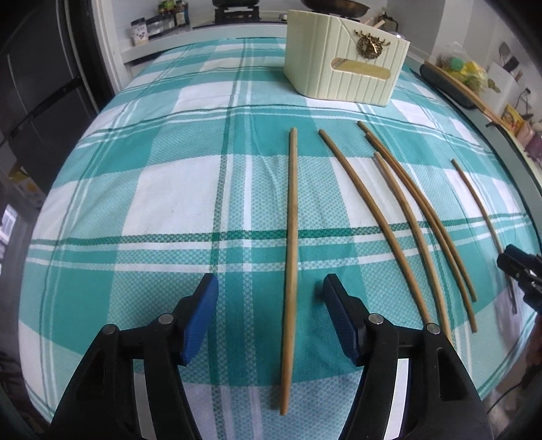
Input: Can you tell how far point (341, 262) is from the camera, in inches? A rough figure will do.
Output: Point (341, 262) sits about 5 in away.
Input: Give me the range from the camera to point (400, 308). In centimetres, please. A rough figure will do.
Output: 11 cm.
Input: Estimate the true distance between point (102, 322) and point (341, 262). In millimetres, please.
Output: That's roughly 173 mm.
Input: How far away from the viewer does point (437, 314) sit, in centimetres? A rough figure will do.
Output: Somewhere near 11 cm.
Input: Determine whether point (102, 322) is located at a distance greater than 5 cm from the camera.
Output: Yes.
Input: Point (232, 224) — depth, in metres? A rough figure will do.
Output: Approximately 0.14 m.
